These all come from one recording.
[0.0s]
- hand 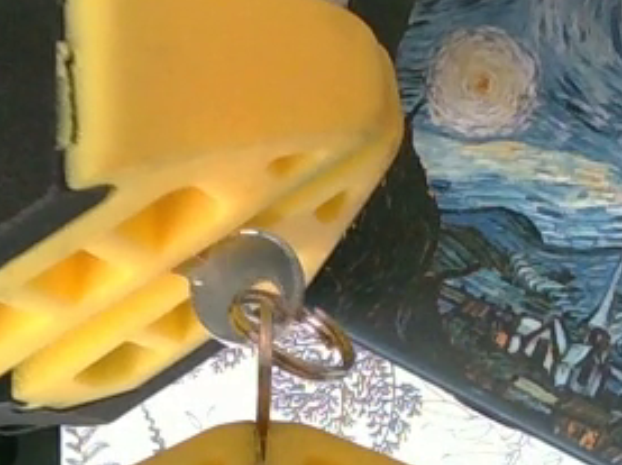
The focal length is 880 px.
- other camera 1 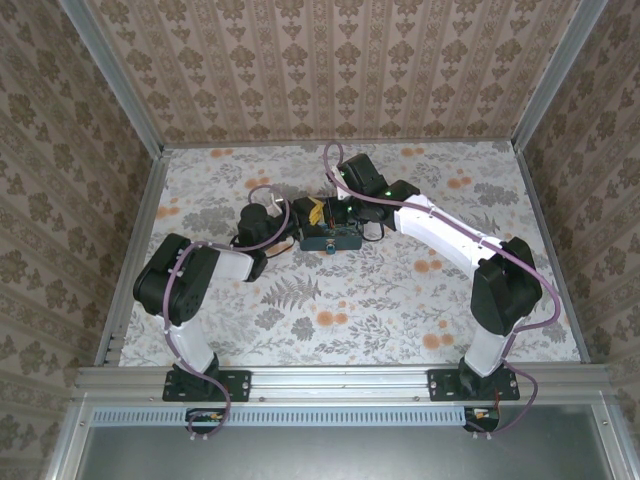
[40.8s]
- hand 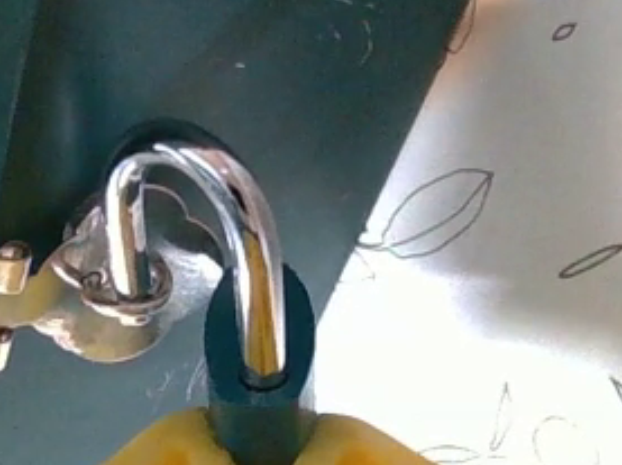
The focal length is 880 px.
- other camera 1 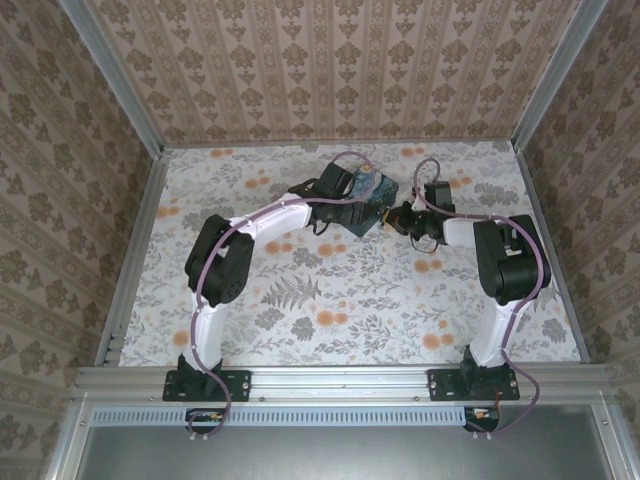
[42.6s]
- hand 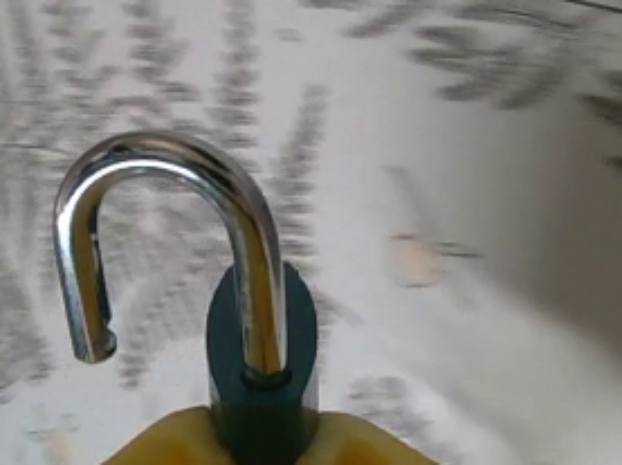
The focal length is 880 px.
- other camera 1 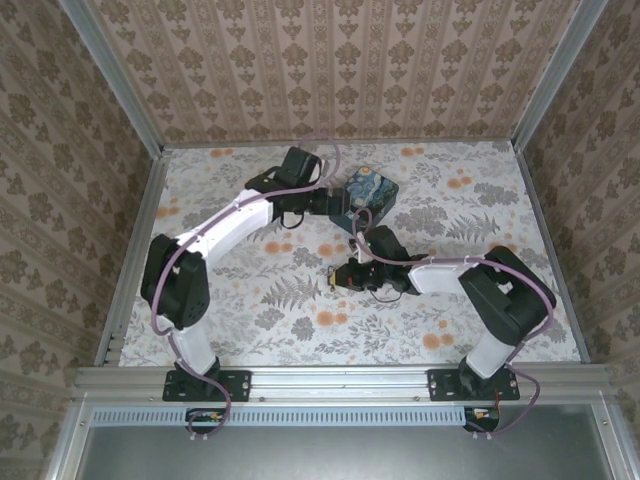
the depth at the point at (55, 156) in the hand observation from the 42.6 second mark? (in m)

0.206 m, roughly.

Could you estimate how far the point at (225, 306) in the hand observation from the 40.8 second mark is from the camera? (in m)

Looks like 0.090 m.

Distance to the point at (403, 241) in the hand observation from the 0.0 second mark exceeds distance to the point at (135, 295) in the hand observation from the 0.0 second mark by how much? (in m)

0.081 m farther.

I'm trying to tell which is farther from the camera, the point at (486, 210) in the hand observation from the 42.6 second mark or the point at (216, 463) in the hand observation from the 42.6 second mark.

The point at (486, 210) in the hand observation from the 42.6 second mark is further away.

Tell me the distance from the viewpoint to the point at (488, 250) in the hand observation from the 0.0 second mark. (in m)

It's about 0.182 m away.

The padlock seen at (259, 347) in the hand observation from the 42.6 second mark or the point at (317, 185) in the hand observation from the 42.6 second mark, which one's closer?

The padlock seen at (259, 347) in the hand observation from the 42.6 second mark is nearer.

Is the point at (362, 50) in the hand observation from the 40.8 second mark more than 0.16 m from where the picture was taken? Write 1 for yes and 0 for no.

0

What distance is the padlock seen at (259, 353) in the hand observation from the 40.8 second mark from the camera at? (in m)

Looks like 0.083 m.

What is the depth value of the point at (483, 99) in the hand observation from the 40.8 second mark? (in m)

I'd say 0.109 m.

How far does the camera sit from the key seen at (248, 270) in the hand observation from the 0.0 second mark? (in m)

0.106 m or so.

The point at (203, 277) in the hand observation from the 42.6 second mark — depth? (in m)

Estimated at 0.169 m.

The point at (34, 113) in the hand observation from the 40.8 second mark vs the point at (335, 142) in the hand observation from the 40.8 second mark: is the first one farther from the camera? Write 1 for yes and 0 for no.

0

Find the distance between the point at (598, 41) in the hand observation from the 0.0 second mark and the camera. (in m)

Roughly 0.176 m from the viewpoint.

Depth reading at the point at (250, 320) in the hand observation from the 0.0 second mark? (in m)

Looks like 0.109 m.

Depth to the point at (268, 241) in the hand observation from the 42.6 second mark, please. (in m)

The point at (268, 241) in the hand observation from the 42.6 second mark sits about 0.080 m away.

